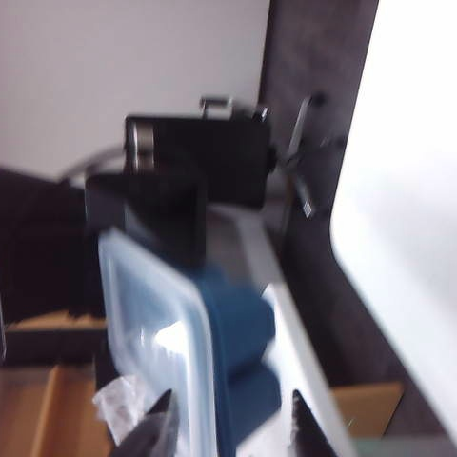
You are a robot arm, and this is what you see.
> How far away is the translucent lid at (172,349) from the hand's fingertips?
0.058 m.
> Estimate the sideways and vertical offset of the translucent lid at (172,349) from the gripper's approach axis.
0.026 m left; 0.031 m down.
